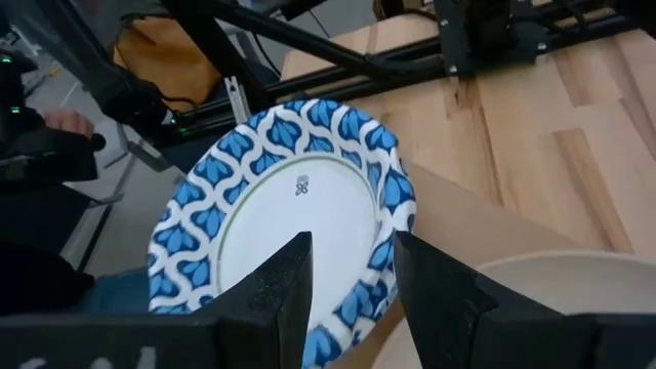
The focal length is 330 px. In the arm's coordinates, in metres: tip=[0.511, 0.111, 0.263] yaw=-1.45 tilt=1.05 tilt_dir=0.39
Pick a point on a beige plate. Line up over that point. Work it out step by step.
Beige plate: pixel (579, 281)
Where the gripper would land: (454, 360)
Gap right in the picture ≈ 0.077 m
Gap up in the picture ≈ 0.006 m
Picture right, in the arm's axes = (cos(yaw), sin(yaw)) = (cos(-1.45), sin(-1.45)) = (0.121, -0.993)
Picture up, in the arm's axes = (-sin(yaw), cos(yaw)) = (0.993, 0.121)
Move = gap right · picture right + gap up · picture up = 0.077 · (0.121, -0.993) + 0.006 · (0.993, 0.121) = (0.015, -0.076) m
Goal = tip + move = (0.511, 0.111) + (0.015, -0.076) = (0.526, 0.035) m
Distance to move = √(0.015² + (-0.076)²) = 0.077 m
Lined up before moving (within 0.02 m)? 0.077 ≥ 0.02, so no
